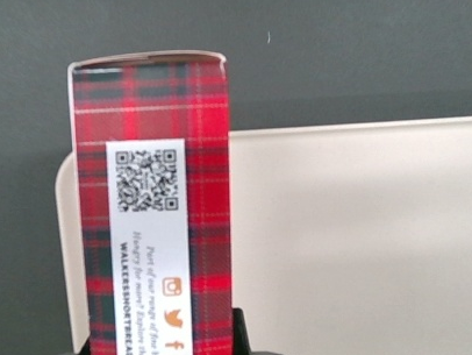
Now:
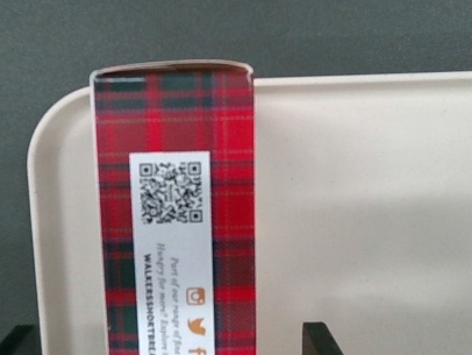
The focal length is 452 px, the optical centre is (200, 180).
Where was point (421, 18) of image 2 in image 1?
[300, 92]
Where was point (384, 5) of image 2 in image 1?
[277, 85]
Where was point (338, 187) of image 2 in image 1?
[253, 198]
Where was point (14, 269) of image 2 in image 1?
[51, 255]
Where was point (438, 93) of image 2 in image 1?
[312, 139]
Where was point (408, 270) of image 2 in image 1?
[297, 246]
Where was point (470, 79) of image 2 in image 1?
[329, 131]
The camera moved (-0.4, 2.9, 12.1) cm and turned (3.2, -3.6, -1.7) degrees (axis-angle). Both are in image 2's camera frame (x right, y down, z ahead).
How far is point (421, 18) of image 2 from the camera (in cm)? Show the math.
Same point in image 1: (300, 92)
Lens distortion: small
Without the rotation = (300, 92) rotated by (-3.2, 3.6, 1.7) degrees = (331, 120)
Shift in y = 120 − 18 = 102 px
Pixels from centre = 120 − 180 = -60 px
Depth = (focal length × move down − pixels from centre × move ahead) / shift = (452 × 2.9 − (-60) × 12.1) / 102 = (1310.8 − (-726)) / 102 = 2036.8 / 102 = 20.0 cm
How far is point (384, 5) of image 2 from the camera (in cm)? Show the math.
Same point in image 1: (277, 85)
Lens distortion: small
Without the rotation = (277, 85) rotated by (-3.2, 3.6, 1.7) degrees = (308, 113)
Shift in y = 113 − 5 = 108 px
Pixels from centre = 113 − 180 = -67 px
Depth = (focal length × move down − pixels from centre × move ahead) / shift = (452 × 2.9 − (-67) × 12.1) / 108 = (1310.8 − (-810.7)) / 108 = 2121.5 / 108 = 19.6 cm
